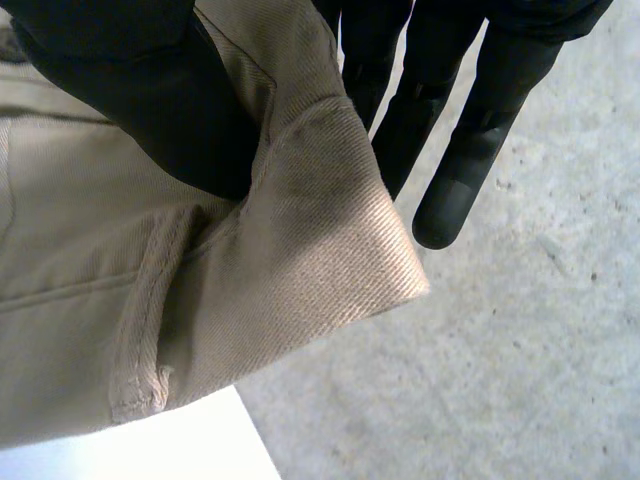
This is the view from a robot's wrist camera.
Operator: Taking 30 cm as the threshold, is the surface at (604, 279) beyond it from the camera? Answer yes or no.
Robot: Yes
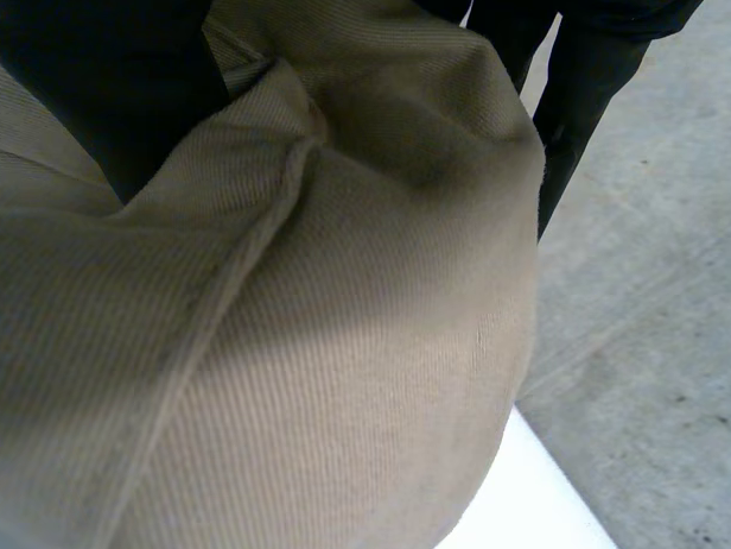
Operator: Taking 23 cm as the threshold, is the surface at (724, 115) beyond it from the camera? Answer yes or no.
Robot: Yes
